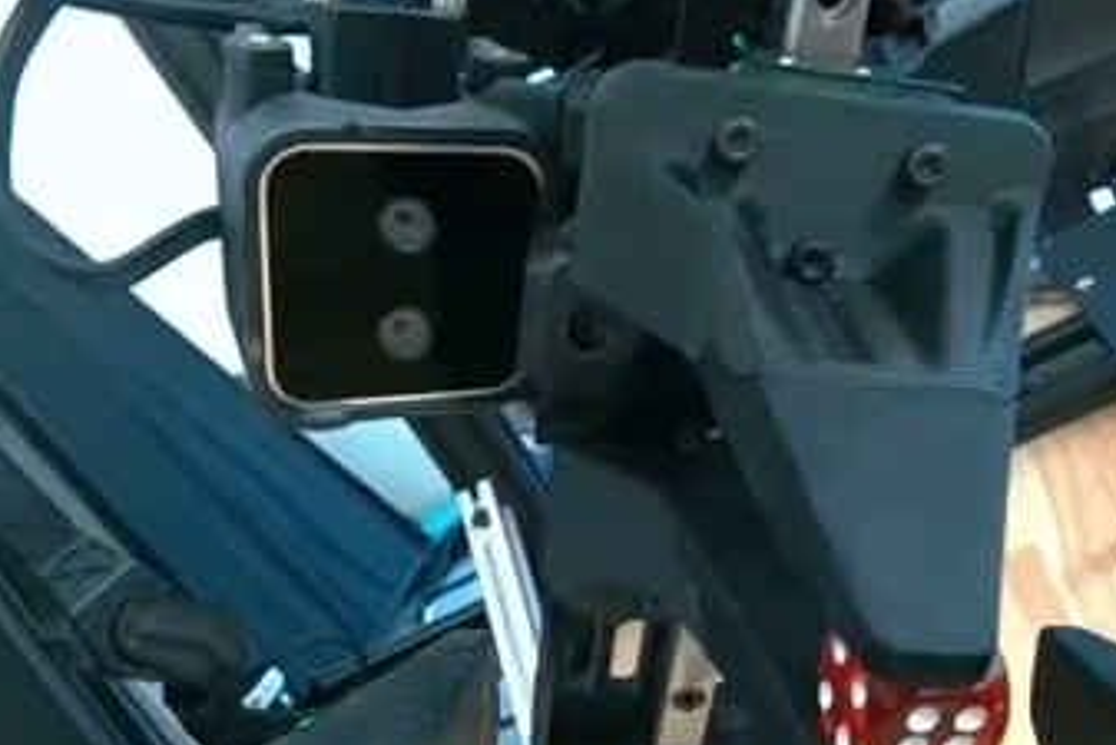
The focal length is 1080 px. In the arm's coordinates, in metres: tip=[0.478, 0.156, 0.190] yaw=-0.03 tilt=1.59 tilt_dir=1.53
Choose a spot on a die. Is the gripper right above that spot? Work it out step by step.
Die: at (905, 726)
Going straight down, the gripper lands at: (808, 700)
Error right in the picture ≈ 0.008 m
Error up in the picture ≈ -0.011 m
Picture right, in the arm's axes = (cos(yaw), sin(yaw)) = (cos(-0.03), sin(-0.03)) = (1.000, -0.030)
Picture up, in the arm's axes = (-sin(yaw), cos(yaw)) = (0.030, 1.000)
Move = error right × picture right + error up × picture up = 0.008 × (1.000, -0.030) + (-0.011) × (0.030, 1.000) = (0.008, -0.011) m
Goal = tip + move = (0.478, 0.156) + (0.008, -0.011) = (0.486, 0.145) m
Length of the move = √(0.008² + (-0.011)²) = 0.014 m
Lined up (within 0.02 m)? 0.014 < 0.02, so yes
